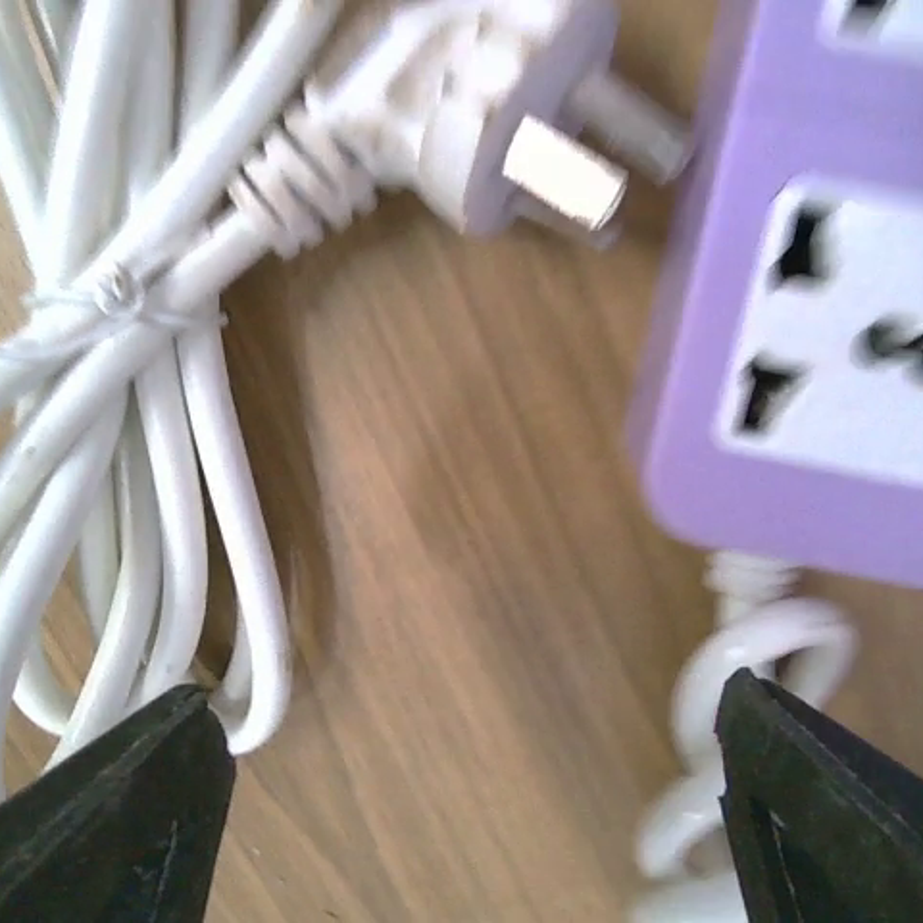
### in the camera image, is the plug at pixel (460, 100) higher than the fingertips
yes

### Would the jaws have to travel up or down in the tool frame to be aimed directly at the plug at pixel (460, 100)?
up

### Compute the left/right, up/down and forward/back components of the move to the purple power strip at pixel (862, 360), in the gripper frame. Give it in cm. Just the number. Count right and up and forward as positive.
4.8, 4.2, 1.8

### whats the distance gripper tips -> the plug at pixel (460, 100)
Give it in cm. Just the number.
8.0

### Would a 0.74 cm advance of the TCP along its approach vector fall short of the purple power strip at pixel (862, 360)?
yes

